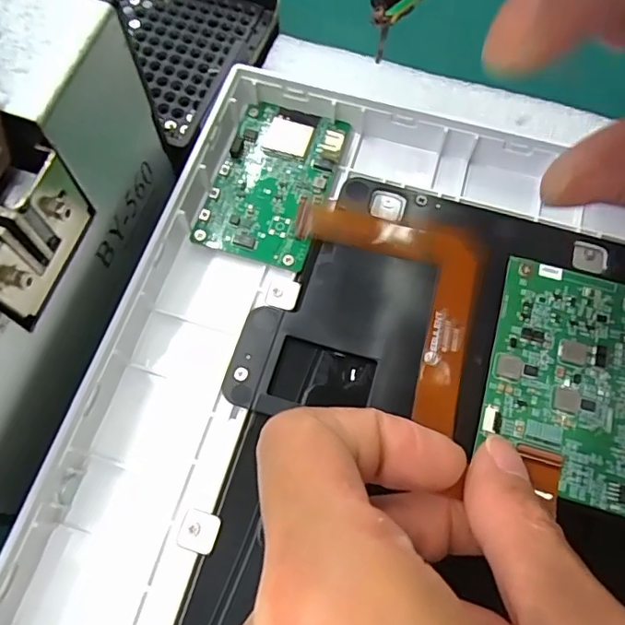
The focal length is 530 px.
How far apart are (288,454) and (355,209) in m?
0.105

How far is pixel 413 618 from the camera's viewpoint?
0.076 metres

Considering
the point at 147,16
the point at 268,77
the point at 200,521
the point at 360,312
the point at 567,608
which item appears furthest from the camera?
the point at 147,16

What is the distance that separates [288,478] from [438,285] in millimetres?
94

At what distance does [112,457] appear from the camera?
6.15 inches

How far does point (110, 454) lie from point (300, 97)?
139 millimetres

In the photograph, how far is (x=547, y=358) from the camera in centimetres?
15.9

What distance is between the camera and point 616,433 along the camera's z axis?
0.496ft

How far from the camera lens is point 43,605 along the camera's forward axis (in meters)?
0.142

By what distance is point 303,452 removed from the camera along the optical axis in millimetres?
105

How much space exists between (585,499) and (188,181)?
153mm

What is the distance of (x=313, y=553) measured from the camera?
0.084m

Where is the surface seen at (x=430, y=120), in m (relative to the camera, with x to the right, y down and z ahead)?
(0.042, -0.068, 0.187)

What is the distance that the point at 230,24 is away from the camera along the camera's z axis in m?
0.220

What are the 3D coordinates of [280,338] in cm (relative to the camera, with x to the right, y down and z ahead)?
(-1.0, 0.8, 16.6)

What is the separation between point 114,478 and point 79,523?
1.4 cm

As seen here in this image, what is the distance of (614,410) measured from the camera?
0.153 m

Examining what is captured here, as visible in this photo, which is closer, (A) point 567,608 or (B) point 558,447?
(A) point 567,608

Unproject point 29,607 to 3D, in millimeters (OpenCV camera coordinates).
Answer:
(-75, 78, 142)

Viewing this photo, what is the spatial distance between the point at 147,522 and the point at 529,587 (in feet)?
0.329

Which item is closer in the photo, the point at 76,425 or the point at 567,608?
the point at 567,608

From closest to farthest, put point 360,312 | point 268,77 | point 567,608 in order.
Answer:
point 567,608, point 360,312, point 268,77

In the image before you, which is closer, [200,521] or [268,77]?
[200,521]
